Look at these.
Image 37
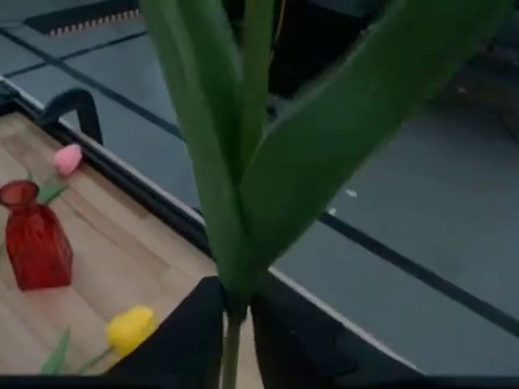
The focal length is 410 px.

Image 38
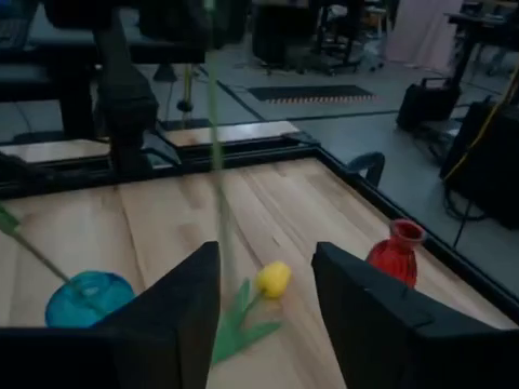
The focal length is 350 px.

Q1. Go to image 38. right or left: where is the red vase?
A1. Right.

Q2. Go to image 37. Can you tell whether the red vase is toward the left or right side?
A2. Left.

